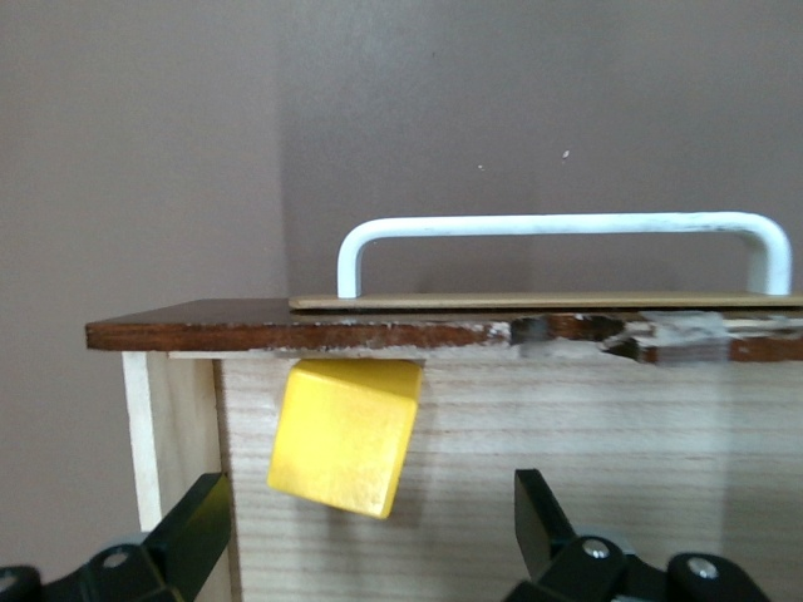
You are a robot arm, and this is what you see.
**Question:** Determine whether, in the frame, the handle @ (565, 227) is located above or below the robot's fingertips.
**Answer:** Above

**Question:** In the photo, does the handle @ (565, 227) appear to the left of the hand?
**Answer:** No

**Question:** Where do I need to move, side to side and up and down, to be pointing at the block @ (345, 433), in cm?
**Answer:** left by 1.1, then up by 1.0

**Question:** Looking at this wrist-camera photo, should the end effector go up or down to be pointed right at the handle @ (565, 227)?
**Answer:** up

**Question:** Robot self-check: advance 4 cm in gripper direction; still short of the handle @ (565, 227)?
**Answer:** No

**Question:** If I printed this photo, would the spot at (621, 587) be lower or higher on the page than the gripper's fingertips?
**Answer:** Lower

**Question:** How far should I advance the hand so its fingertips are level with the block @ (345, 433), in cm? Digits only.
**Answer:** 1.5

